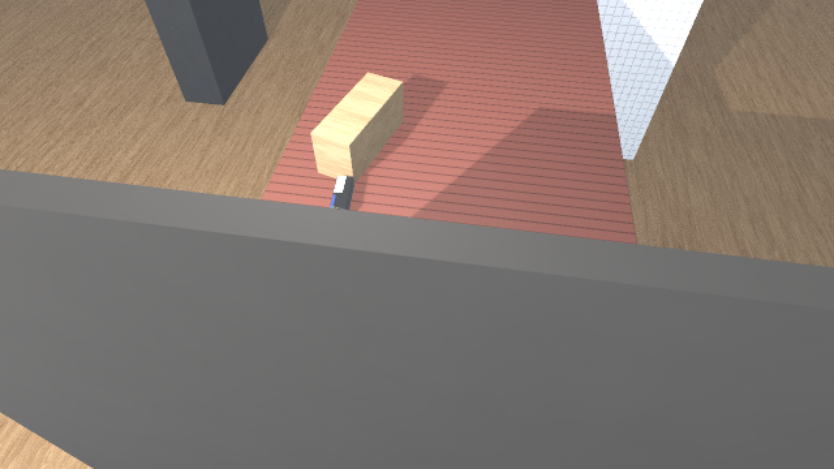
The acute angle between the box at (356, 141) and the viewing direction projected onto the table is 24°.
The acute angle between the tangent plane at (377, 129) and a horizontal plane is 90°.
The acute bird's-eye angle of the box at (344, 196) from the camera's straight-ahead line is 4°.
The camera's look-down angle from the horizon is 50°.
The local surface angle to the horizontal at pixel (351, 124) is 0°.
